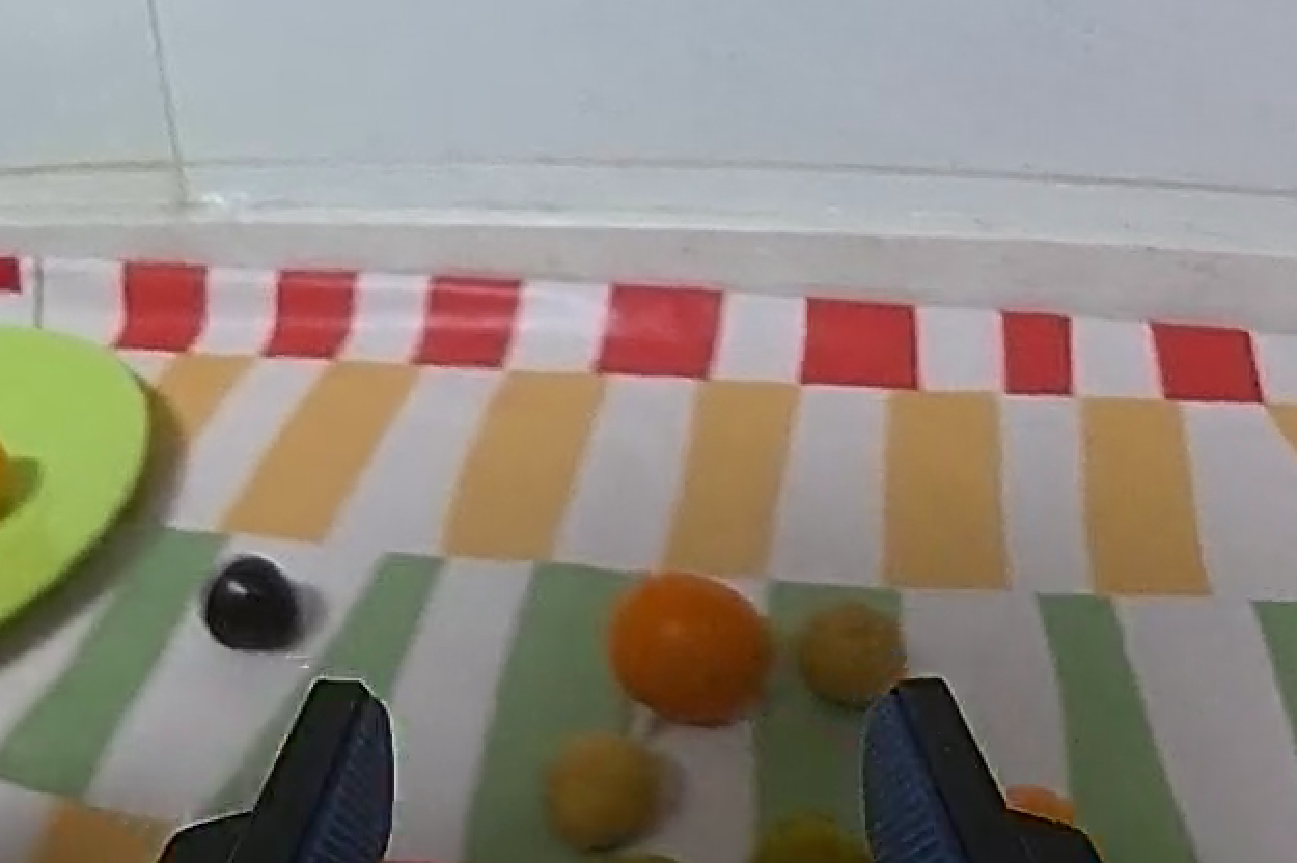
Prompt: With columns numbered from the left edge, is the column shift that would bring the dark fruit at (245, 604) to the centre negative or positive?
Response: positive

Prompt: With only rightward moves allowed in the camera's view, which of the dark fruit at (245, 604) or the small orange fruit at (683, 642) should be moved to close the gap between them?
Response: the dark fruit

